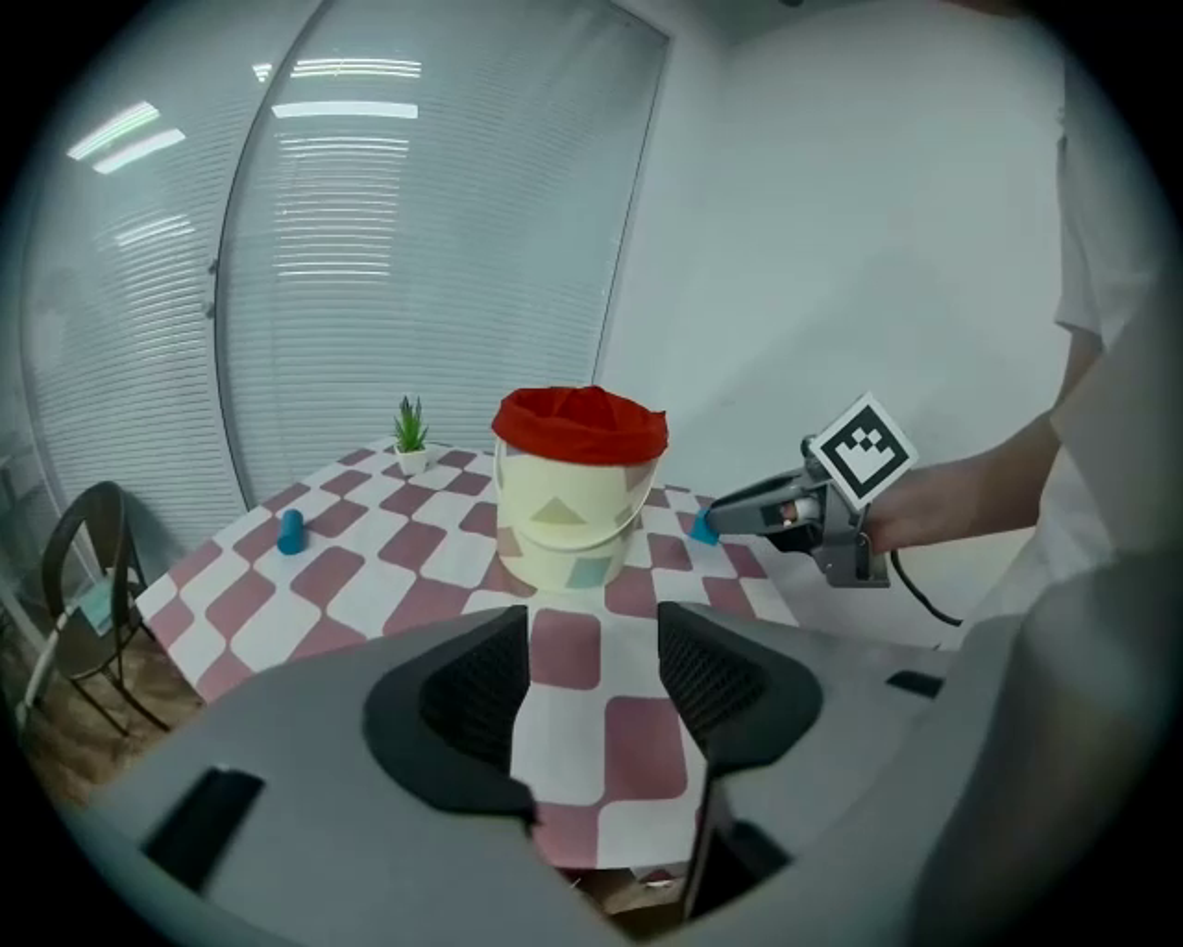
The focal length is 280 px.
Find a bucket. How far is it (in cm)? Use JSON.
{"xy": [577, 455], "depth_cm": 23.4}
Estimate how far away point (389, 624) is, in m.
0.22
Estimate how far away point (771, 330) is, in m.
0.65
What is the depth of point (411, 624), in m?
0.22
